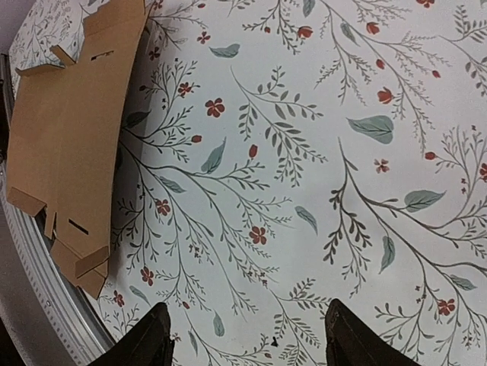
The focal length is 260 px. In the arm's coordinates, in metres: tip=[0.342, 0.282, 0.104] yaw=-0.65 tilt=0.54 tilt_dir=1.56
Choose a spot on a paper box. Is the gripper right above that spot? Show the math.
Paper box: at (66, 118)
Going straight down, the gripper lands at: (291, 251)
Error right in the image ≈ -0.269 m
Error up in the image ≈ 0.136 m
Image right, in the arm's axes = (cos(yaw), sin(yaw)) = (cos(-0.65), sin(-0.65)) = (0.796, -0.605)
Image up, in the arm's axes = (-sin(yaw), cos(yaw)) = (0.605, 0.796)
Move = error right · image right + error up · image up = -0.269 · (0.796, -0.605) + 0.136 · (0.605, 0.796) = (-0.132, 0.271) m
Goal = tip + move = (0.342, 0.282) + (-0.132, 0.271) = (0.210, 0.553) m
Length of the move = √((-0.132)² + 0.271²) = 0.301 m
Lined up (within 0.02 m)? 0.301 ≥ 0.02, so no
